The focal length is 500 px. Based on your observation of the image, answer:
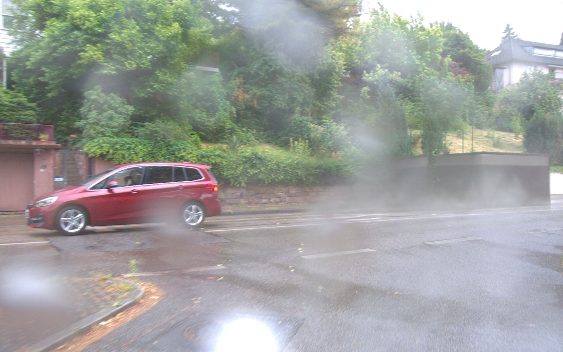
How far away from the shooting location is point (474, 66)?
52.1m

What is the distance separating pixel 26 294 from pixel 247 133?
21393mm

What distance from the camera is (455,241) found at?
9.98 metres

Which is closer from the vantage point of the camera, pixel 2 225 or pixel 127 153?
pixel 2 225

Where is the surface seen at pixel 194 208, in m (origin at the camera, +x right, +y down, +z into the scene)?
(-2.13, 0.76, 12.40)

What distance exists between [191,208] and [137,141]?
7.60m

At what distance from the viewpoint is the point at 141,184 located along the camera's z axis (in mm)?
11995

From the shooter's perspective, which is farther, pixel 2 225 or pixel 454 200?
pixel 454 200

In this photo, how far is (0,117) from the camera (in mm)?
19168

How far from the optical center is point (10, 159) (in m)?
17.6

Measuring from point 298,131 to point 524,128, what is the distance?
17.4 meters

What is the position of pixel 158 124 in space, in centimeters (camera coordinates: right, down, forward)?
(-490, -195, 2005)

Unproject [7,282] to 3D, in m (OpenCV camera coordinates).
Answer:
(-3.53, 1.30, 6.53)

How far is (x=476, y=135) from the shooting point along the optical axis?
1770 inches

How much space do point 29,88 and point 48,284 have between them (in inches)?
763

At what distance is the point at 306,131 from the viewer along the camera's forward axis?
87.5ft

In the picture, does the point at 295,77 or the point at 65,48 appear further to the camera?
the point at 295,77

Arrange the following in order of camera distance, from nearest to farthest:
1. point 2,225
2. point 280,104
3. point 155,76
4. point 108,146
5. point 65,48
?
point 2,225, point 108,146, point 65,48, point 155,76, point 280,104

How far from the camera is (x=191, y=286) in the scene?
20.4 ft

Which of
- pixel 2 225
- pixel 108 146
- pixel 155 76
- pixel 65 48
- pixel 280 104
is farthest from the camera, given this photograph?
pixel 280 104

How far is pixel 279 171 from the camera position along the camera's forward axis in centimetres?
2229

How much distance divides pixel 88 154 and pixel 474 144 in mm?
31159

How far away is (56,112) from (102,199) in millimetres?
13702
